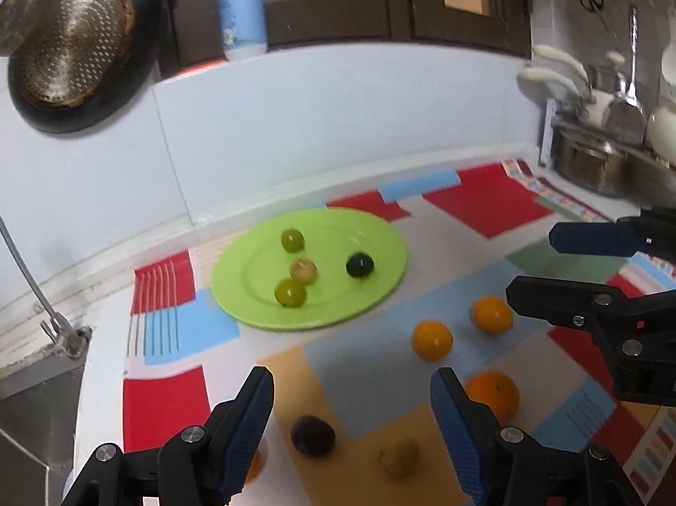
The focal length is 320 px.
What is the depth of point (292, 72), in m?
0.330
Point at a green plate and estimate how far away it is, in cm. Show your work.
Pixel: (386, 252)
Endpoints: (214, 298), (404, 240)
Apparent size = sqrt((404 - 214)^2 + (298 - 240)^2) = 199 px
Physical size: about 21.5 cm
Distance from the camera = focal length * physical size / apparent size = 320 * 21.5 / 199 = 34.6 cm
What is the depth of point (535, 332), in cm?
25.6
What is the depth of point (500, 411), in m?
0.179
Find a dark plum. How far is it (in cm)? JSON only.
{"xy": [312, 434], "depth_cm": 18.5}
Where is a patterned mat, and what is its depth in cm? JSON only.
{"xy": [486, 209], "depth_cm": 43.5}
